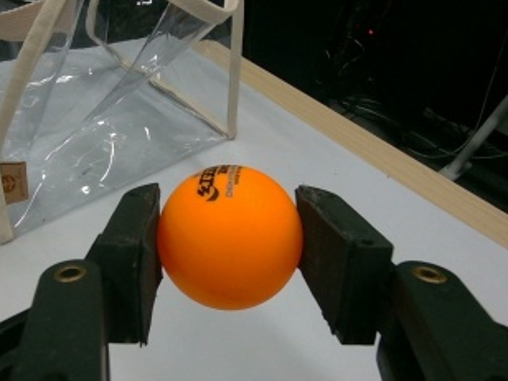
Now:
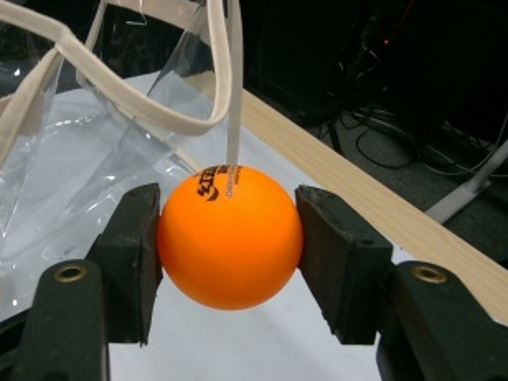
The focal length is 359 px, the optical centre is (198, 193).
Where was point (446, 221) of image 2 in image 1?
hidden
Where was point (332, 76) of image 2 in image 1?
[319, 64]
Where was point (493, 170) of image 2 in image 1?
[474, 152]
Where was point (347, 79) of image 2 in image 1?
[334, 69]
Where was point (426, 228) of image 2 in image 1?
[410, 165]
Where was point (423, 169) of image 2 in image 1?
[407, 152]
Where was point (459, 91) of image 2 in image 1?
[440, 75]
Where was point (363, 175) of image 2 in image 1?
[352, 124]
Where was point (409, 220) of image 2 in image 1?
[395, 159]
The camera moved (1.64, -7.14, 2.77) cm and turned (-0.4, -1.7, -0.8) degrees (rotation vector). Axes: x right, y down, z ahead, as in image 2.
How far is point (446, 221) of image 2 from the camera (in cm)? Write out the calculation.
Match in image 1: hidden, so can't triangulate
Estimated depth ≈ 128.3 cm
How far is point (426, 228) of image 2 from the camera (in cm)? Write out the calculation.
Match in image 1: (410, 165)
Lens distortion: small
Without the rotation = (410, 165) rotated by (0.4, 1.7, 0.8) degrees = (425, 165)
Parallax in y = 165 - 228 = -63 px
Pixels from centre = 165 - 193 = -28 px
Depth = (focal length · move down - pixels from centre · move ahead) / parallax = (359 · (-7.14) - (-28) · 2.77) / (-63) = (-2563.26 - (-77.56)) / (-63) = -2485.7 / (-63) = 39.5 cm
